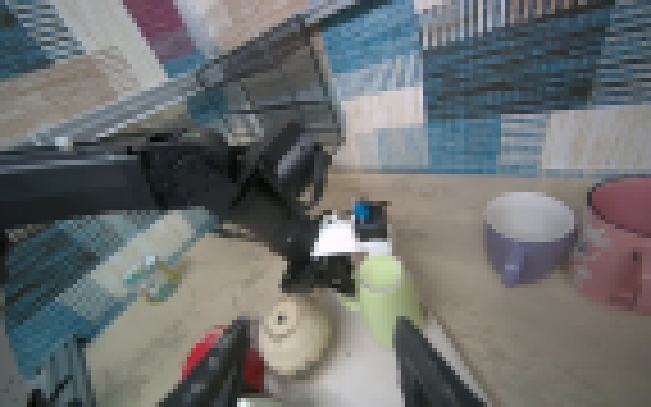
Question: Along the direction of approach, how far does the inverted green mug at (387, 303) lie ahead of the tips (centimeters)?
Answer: around 12.7cm

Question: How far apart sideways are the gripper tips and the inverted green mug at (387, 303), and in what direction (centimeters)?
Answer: 8.0cm right

